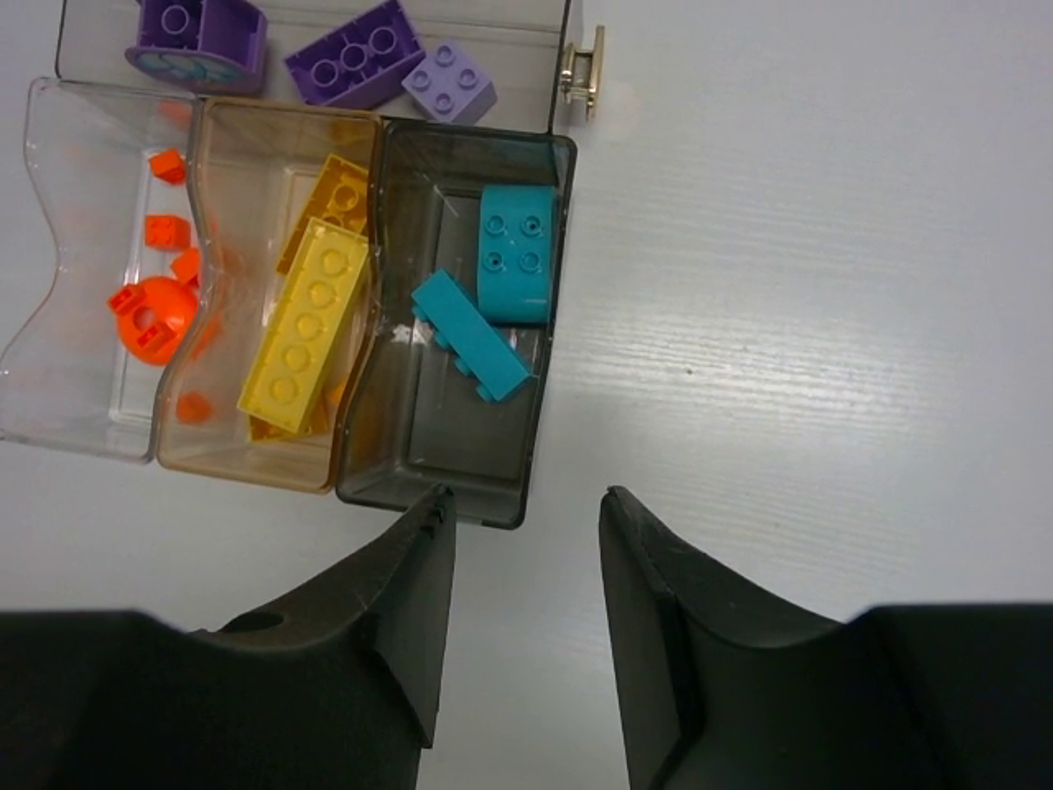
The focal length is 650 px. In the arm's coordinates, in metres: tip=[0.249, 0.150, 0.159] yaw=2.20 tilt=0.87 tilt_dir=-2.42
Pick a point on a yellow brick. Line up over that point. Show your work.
Yellow brick: at (331, 267)
Spot straight below the gripper: (567, 454)
Offset right in the picture ≈ -0.107 m
Offset up in the picture ≈ 0.089 m
Picture right, in the arm's axes = (cos(yaw), sin(yaw)) = (cos(2.20), sin(2.20)) = (-0.589, 0.808)
Picture up, in the arm's axes = (-sin(yaw), cos(yaw)) = (-0.808, -0.589)
Move = offset right × picture right + offset up × picture up = -0.107 × (-0.589, 0.808) + 0.089 × (-0.808, -0.589) = (-0.009, -0.139) m
Target = tip + move = (0.249, 0.150) + (-0.009, -0.139) = (0.240, 0.011) m
Length of the move = √((-0.009)² + (-0.139)²) = 0.139 m
Already lined up (within 0.02 m)? 0.139 ≥ 0.02, so no
